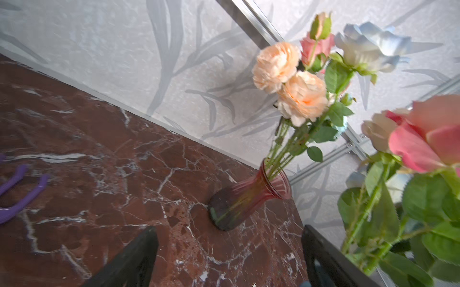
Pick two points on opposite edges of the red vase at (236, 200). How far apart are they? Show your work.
Actual size ≈ 22.5 cm
Opposite edges: (209, 215), (285, 174)
Apparent size = sqrt((285 - 209)^2 + (215 - 174)^2) = 86 px
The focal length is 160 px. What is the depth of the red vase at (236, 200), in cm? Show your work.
Distance = focal length * actual size / apparent size = 160 * 22.5 / 86 = 41.9 cm
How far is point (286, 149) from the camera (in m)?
0.344
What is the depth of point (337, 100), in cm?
28.7
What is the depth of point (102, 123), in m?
0.396
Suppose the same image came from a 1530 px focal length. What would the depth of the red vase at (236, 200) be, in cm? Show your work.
Distance = focal length * actual size / apparent size = 1530 * 22.5 / 86 = 400.3 cm
